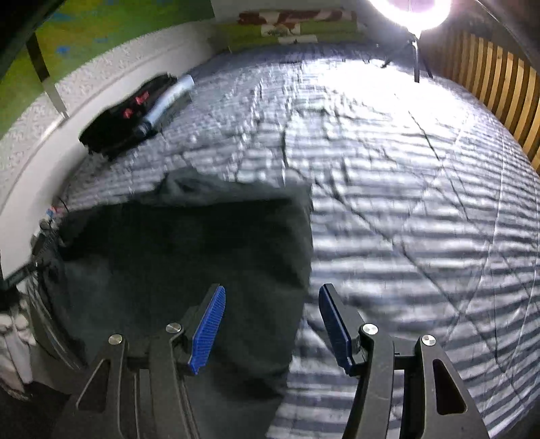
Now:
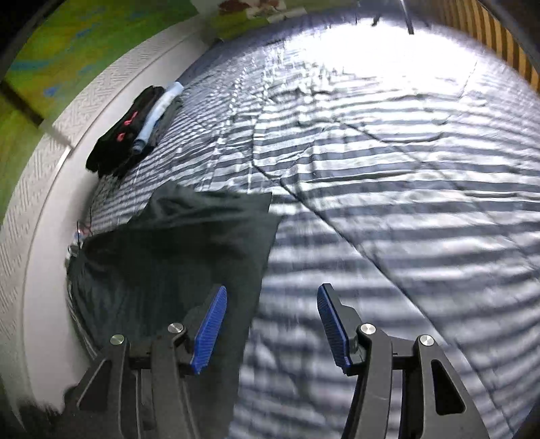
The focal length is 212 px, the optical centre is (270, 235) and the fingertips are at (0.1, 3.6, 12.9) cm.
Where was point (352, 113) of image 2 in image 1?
[374, 140]
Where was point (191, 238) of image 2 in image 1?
[221, 219]
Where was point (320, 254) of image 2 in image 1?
[360, 244]
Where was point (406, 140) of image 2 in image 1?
[417, 167]
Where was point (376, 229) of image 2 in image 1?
[402, 228]
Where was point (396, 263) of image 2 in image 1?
[419, 255]
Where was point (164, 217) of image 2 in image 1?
[186, 195]
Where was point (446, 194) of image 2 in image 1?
[447, 209]
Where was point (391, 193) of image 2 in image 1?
[409, 204]
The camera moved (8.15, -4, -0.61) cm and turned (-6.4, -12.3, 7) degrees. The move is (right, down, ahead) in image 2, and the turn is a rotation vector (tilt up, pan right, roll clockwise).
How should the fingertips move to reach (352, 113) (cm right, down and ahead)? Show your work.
Same point in image 1: (374, 140)
Lens distortion: too large to triangulate
Estimated depth: about 21.1 cm
Right of the camera: about 9.9 cm
Down from the camera: about -14.7 cm
Offset = (right, down, depth) - fingertips = (9.9, -14.7, 21.1) - (0.1, 3.6, 12.9) = (9.8, -18.3, 8.2) cm
Between the fingers? no
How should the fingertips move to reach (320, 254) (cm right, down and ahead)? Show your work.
Same point in image 1: (360, 244)
Lens distortion: small
With the camera's turn undone = (360, 244) rotated by (6.4, 12.3, -7) degrees = (420, 204)
Disparity in x = 420 - 320 = 100 px
Pixels from centre = 420 - 270 = 150 px
Depth = (focal length * move right - pixels from centre * move ahead) / disparity = (212 * 8.15 - 150 * (-0.61)) / 100 = (1727.8 - (-91.5)) / 100 = 1819.3 / 100 = 18.2 cm
Right of the camera = (x - centre x) * depth / focal length = (320 - 270) * 18.2 / 212 = 4.3 cm
Down from the camera = (y - centre y) * depth / focal length = (254 - 235) * 18.2 / 212 = 1.6 cm
Offset = (right, down, depth) - fingertips = (4.3, 1.6, 18.2) - (0.1, 3.6, 12.9) = (4.2, -2.0, 5.3) cm
Between the fingers? no
